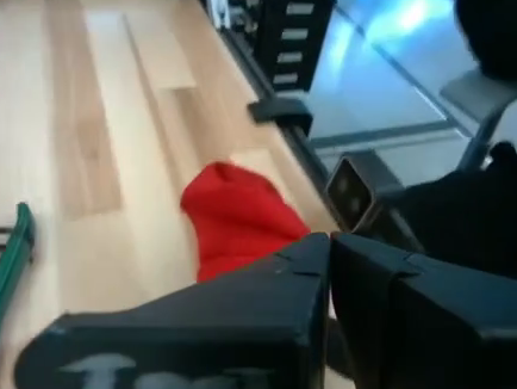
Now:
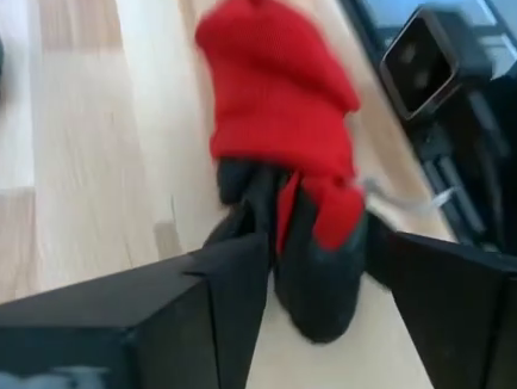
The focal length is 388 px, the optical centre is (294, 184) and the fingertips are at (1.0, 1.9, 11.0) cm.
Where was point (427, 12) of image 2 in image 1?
[350, 156]
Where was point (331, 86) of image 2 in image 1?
[285, 227]
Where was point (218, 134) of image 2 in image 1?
[202, 271]
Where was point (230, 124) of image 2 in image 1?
[211, 264]
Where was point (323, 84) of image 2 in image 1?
[278, 227]
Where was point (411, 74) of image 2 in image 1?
[347, 201]
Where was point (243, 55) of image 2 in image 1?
[218, 215]
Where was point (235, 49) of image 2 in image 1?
[211, 212]
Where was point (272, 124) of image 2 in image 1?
[241, 260]
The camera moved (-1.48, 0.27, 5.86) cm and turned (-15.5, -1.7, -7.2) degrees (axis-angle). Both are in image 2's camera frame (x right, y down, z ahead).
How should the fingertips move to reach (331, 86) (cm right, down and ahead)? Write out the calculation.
Match in image 1: (285, 227)
Lens distortion: small
Without the rotation = (285, 227) rotated by (15.5, 1.7, 7.2) degrees = (298, 121)
Disparity in y = 121 - 86 = 35 px
Pixels from centre = 121 - 184 = -63 px
Depth = (focal length * move down - pixels from centre * move ahead) / disparity = (388 * 0.27 - (-63) * 5.86) / 35 = (104.76 - (-369.18)) / 35 = 473.94 / 35 = 13.5 cm
Right of the camera = (x - centre x) * depth / focal length = (331 - 294) * 13.5 / 388 = 1.3 cm
Down from the camera = (y - centre y) * depth / focal length = (86 - 184) * 13.5 / 388 = -3.4 cm
Offset = (right, down, depth) - fingertips = (1.3, -3.4, 13.5) - (1.0, 1.9, 11.0) = (0.3, -5.3, 2.5) cm
If I closed now, would that point be between the fingertips? no
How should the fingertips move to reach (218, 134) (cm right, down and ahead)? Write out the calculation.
Match in image 1: (202, 271)
Lens distortion: small, but the point shifts too little to triangulate reliably
Depth ~ 14.6 cm
Right of the camera = (x - centre x) * depth / focal length = (218 - 294) * 14.6 / 388 = -2.9 cm
Down from the camera = (y - centre y) * depth / focal length = (134 - 184) * 14.6 / 388 = -1.9 cm
Offset = (right, down, depth) - fingertips = (-2.9, -1.9, 14.6) - (1.0, 1.9, 11.0) = (-3.9, -3.8, 3.6) cm
If I closed now, would that point be between the fingertips? no
